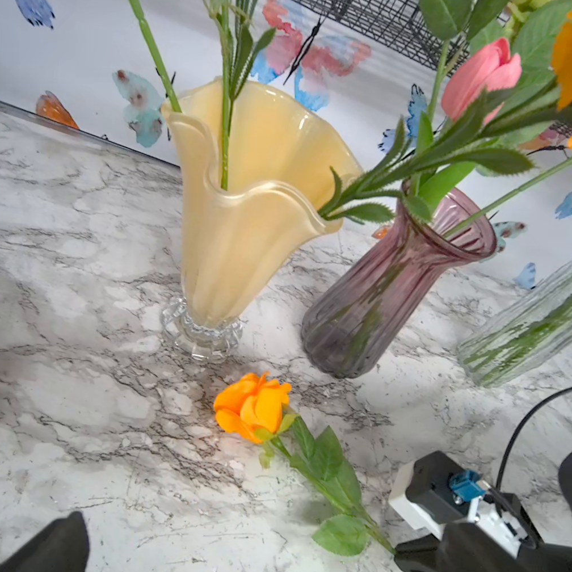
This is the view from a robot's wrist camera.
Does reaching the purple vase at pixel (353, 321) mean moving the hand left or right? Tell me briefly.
Going by the photo, right.
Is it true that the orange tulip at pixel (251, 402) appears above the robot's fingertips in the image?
Yes.
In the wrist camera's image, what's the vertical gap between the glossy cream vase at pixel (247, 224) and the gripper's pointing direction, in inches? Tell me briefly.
Looks like 1.1 inches up.
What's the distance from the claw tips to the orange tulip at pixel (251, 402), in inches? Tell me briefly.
About 8.9 inches straight-line.
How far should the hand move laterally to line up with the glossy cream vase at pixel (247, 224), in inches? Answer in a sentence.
It's 0.4 inches to the left.
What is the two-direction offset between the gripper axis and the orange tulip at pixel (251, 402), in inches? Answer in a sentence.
The gripper should go 0.3 inches to the left and 4.5 inches down.
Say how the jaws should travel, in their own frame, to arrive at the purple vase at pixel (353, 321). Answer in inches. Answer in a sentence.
The hand-frame displacement from the fingertips to the purple vase at pixel (353, 321) is 3.8 inches to the right, 3.7 inches down and 11.6 inches forward.
